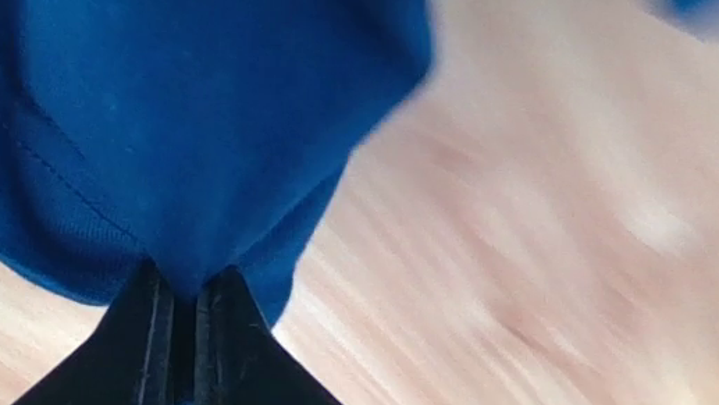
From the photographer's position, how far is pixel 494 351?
26.6 cm

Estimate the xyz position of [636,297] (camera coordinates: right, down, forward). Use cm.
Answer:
(7.4, 2.6, 26.8)

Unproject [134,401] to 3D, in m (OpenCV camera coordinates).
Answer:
(-0.022, 0.019, 0.085)

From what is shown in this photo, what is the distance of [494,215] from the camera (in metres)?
0.236

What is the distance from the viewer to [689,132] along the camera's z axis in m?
0.237

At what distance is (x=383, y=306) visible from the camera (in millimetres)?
244

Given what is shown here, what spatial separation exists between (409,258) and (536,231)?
33mm

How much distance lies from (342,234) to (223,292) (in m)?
0.105

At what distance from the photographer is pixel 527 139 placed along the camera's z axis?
0.737ft

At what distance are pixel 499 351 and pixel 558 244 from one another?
0.125ft

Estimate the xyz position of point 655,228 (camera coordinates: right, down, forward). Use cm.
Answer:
(7.5, 0.7, 25.4)

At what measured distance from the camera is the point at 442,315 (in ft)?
0.826

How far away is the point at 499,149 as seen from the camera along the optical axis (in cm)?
22.4

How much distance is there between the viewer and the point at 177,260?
136 mm

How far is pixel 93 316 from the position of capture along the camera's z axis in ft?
0.719

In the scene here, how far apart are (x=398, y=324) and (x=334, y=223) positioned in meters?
0.042
